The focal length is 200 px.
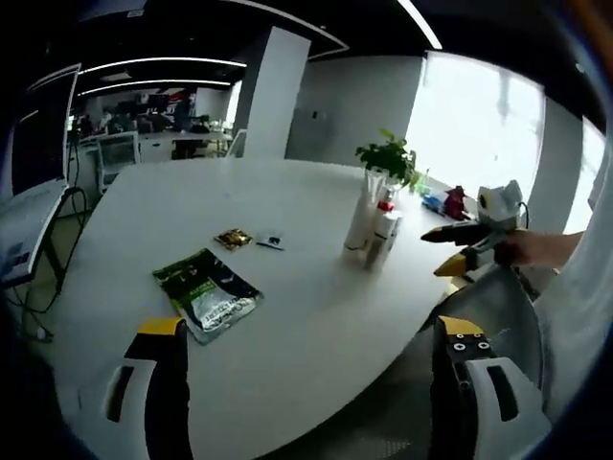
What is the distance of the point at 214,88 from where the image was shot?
4.183 m

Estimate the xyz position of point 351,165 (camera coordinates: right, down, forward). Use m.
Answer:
(0.623, -1.006, 3.003)

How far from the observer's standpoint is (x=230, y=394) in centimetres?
14.7

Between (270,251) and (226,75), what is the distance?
20.860 feet

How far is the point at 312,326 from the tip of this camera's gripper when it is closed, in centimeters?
15.7

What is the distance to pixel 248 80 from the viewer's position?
2.365 meters

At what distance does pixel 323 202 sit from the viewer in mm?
712

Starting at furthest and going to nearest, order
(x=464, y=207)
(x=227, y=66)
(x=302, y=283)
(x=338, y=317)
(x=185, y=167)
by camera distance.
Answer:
(x=227, y=66)
(x=464, y=207)
(x=185, y=167)
(x=302, y=283)
(x=338, y=317)

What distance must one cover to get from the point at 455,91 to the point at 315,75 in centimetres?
257.9

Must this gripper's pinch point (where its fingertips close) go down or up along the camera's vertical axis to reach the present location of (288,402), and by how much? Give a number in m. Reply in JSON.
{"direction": "down", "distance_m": 0.130}

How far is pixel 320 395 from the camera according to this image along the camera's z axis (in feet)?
0.555

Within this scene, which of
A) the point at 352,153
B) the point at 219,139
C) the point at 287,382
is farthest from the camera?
the point at 352,153

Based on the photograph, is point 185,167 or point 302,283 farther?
point 185,167

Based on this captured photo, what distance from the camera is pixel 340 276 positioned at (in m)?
0.369

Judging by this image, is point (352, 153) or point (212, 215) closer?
point (212, 215)

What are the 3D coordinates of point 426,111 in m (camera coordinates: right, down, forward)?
(1.511, -1.546, 2.001)

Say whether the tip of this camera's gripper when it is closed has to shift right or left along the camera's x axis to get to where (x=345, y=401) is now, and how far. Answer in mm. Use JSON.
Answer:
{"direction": "right", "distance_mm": 41}

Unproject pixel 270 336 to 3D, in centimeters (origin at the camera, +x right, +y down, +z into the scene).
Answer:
(-5.1, 13.5, 22.9)

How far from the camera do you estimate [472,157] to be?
1.718 m

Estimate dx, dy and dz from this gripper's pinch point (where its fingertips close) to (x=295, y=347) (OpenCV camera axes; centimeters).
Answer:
(-1.7, 9.5, 9.9)

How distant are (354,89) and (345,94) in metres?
0.196

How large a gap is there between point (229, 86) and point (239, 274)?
20.887 ft

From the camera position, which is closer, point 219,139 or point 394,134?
point 219,139

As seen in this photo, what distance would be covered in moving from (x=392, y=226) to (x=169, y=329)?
36.2 centimetres

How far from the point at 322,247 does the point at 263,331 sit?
0.801 feet

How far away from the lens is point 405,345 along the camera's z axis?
9.68 inches

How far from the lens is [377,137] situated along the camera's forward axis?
8.435 ft
